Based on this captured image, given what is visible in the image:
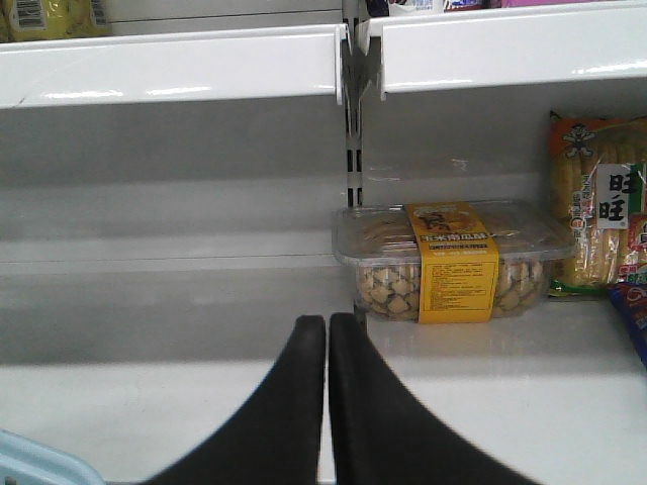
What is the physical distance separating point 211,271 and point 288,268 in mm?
104

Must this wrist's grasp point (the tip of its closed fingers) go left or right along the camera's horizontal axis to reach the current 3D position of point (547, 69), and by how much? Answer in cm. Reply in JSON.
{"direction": "right", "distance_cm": 9.3}

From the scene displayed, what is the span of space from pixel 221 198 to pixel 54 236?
242 mm

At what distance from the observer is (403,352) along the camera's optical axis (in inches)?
19.08

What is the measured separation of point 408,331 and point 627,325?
20.6 centimetres

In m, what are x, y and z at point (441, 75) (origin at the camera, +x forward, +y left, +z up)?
(0.212, -0.050, 0.064)

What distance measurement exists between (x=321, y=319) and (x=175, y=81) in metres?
0.173

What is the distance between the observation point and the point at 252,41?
0.237 m

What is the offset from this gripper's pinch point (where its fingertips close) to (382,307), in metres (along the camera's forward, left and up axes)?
(0.406, -0.061, -0.056)

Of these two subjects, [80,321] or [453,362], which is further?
[80,321]

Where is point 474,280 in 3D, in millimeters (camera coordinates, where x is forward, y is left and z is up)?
(485, -146, -52)

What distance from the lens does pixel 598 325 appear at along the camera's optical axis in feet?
1.662

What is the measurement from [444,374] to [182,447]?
230mm

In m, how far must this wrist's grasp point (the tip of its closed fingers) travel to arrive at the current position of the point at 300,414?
0.046

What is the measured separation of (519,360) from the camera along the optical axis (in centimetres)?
46.3

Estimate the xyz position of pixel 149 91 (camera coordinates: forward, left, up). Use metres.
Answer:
(0.243, 0.085, 0.066)

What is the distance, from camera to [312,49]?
236mm

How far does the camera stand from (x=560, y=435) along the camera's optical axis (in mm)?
378

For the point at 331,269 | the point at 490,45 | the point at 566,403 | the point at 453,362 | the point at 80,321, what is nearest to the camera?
the point at 490,45

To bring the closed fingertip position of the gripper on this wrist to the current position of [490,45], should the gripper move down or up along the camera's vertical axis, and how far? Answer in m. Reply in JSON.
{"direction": "up", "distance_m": 0.106}

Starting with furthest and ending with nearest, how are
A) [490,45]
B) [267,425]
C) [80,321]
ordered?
[80,321] > [490,45] > [267,425]

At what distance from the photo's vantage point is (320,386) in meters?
0.087

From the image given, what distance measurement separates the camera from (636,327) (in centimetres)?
46.2

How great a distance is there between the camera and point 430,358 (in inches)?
18.59

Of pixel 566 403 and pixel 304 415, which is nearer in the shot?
pixel 304 415

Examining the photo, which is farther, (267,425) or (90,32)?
(90,32)

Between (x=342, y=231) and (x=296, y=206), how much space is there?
0.106 m
